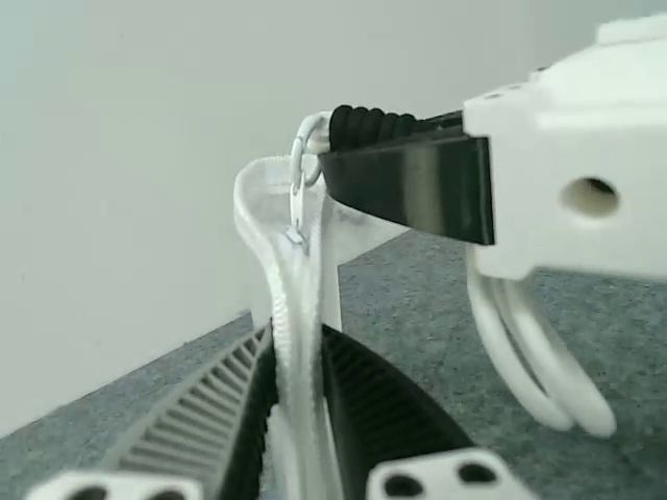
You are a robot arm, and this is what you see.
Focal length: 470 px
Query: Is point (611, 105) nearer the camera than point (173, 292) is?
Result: yes
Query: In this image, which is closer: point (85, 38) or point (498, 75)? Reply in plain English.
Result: Of the two, point (85, 38) and point (498, 75), the one nearest the camera is point (85, 38).
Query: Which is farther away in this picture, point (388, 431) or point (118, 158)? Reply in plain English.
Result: Of point (388, 431) and point (118, 158), the one sitting further away is point (118, 158).
